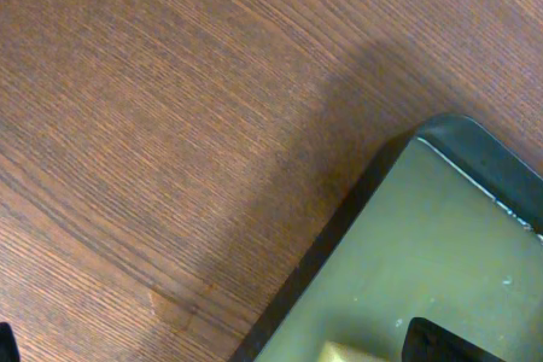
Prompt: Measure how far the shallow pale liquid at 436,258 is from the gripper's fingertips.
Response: The gap is 20.2 cm.

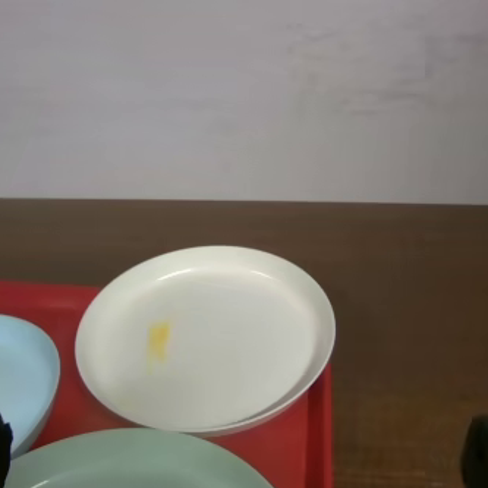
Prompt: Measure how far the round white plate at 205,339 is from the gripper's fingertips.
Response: The gap is 26.9 cm.

